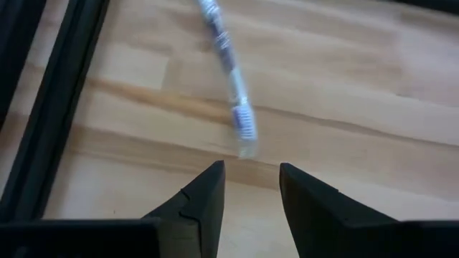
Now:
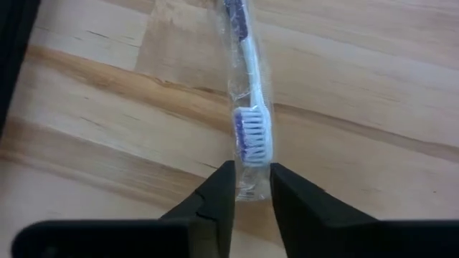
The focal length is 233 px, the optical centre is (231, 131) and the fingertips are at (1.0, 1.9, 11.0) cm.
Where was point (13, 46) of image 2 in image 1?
[79, 78]
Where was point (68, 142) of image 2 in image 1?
[120, 138]
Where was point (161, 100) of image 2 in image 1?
[181, 107]
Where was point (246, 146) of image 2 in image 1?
[241, 126]
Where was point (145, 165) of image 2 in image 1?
[174, 148]
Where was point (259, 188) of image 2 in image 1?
[248, 152]
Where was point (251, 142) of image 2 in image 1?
[244, 124]
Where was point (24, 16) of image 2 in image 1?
[87, 59]
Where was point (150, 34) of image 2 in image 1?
[170, 68]
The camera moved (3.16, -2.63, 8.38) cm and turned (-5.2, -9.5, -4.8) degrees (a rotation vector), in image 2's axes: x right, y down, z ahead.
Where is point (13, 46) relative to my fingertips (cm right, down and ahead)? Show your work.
Match in image 1: (79, 78)
Lens distortion: small
Corrected for the turn = (79, 78) rotated by (5.2, 9.5, 4.8) degrees = (131, 50)
Parallax in x = 131 - 13 = 118 px
Pixels from centre = 131 - 231 = -100 px
Depth = (focal length × move right - pixels from centre × move ahead) / parallax = (233 × 3.16 - (-100) × 8.38) / 118 = (736.28 - (-838)) / 118 = 1574.28 / 118 = 13.3 cm
Right of the camera ≈ -12.6 cm
Down from the camera ≈ -4.9 cm
Offset = (right, down, depth) - fingertips = (-12.6, -4.9, 13.3) - (1.0, 1.9, 11.0) = (-13.6, -6.8, 2.3) cm
Would closing now pinch that exact spot? no
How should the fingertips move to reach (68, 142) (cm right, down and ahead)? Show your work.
Match in image 1: (120, 138)
Lens distortion: small
Corrected for the turn = (120, 138) rotated by (5.2, 9.5, 4.8) degrees = (165, 110)
Parallax in x = 165 - 68 = 97 px
Pixels from centre = 165 - 231 = -66 px
Depth = (focal length × move right - pixels from centre × move ahead) / parallax = (233 × 3.16 - (-66) × 8.38) / 97 = (736.28 - (-553.08)) / 97 = 1289.36 / 97 = 13.3 cm
Right of the camera = (x - centre x) × depth / focal length = (68 - 231) × 13.3 / 233 = -9.3 cm
Down from the camera = (y - centre y) × depth / focal length = (142 - 131) × 13.3 / 233 = 0.6 cm
Offset = (right, down, depth) - fingertips = (-9.3, 0.6, 13.3) - (1.0, 1.9, 11.0) = (-10.3, -1.3, 2.3) cm
Would closing now pinch that exact spot? no
